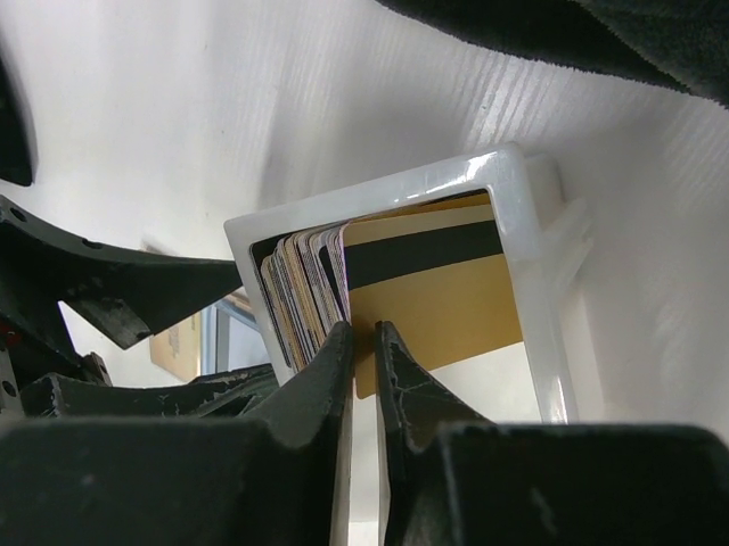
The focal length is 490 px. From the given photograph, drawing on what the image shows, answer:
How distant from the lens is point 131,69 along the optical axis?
0.31m

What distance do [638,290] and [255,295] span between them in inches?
5.99

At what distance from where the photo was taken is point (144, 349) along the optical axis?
0.42m

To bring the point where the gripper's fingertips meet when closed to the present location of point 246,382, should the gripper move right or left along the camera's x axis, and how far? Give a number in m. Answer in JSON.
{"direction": "left", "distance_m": 0.048}

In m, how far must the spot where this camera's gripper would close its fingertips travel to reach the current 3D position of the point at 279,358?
0.07

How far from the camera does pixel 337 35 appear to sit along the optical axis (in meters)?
0.23

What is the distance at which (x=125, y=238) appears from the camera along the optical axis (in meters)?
0.38

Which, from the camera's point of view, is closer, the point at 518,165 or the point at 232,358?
the point at 518,165

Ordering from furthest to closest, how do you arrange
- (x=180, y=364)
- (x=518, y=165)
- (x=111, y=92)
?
(x=180, y=364) > (x=111, y=92) > (x=518, y=165)

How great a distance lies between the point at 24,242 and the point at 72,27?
8.53 inches

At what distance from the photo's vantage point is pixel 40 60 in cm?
36.4

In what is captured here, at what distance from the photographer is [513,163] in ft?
0.42

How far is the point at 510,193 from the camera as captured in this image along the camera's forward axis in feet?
0.43

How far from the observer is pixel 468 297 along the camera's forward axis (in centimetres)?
16.7

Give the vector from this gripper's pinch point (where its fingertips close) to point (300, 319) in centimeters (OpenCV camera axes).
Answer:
(-2.4, 0.0, 3.9)

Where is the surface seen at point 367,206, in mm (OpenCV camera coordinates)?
(1, -21, 155)

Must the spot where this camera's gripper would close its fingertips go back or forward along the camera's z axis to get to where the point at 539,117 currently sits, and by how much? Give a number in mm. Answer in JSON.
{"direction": "forward", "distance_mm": 43}

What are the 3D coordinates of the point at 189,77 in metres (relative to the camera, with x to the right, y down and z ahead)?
(-0.102, -0.114, 0.288)

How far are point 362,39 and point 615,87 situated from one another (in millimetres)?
109

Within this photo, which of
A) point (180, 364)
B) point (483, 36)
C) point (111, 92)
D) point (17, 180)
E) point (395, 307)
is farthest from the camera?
point (17, 180)

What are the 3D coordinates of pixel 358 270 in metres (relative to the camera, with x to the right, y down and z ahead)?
(-0.002, -0.001, 0.156)

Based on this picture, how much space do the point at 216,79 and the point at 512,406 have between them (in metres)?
0.24

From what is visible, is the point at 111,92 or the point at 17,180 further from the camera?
the point at 17,180

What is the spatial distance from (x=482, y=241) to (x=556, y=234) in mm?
28

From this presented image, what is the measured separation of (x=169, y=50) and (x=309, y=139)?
11.1cm

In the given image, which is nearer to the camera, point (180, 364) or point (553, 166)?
point (553, 166)

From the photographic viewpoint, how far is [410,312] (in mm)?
160
